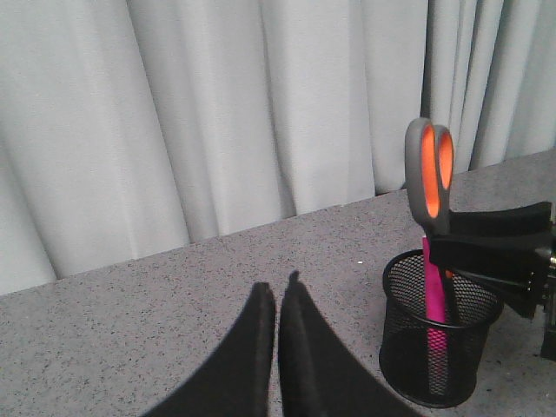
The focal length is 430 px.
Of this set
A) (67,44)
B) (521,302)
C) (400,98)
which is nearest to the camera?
(521,302)

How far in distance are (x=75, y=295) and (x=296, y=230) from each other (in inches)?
10.86

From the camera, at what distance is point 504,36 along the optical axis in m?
0.640

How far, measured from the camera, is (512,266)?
0.263 metres

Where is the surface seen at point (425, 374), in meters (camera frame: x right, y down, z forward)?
(0.115, 0.144, 0.340)

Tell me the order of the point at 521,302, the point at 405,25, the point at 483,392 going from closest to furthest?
the point at 521,302
the point at 483,392
the point at 405,25

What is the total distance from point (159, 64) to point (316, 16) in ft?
0.598

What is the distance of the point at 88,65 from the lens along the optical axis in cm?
39.9

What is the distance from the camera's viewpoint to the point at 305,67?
20.21 inches

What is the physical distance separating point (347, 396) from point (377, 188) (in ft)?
2.103

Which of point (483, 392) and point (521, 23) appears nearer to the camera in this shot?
point (483, 392)

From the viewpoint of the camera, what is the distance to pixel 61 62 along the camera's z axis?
16.87 inches

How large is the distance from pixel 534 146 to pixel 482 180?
168mm

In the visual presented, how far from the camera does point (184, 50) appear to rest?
45.4cm

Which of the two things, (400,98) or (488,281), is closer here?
(488,281)

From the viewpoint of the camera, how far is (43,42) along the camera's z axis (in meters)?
0.418

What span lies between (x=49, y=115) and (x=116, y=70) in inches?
3.89

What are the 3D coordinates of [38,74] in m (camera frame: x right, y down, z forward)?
(-0.239, -0.117, 0.431)

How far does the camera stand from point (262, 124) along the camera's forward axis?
21.25 inches

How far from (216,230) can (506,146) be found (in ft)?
1.677

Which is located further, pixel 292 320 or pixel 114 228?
pixel 114 228

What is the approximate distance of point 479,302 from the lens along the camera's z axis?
33.9 centimetres

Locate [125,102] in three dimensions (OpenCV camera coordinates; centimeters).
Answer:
(-15.4, -9.0, 43.2)
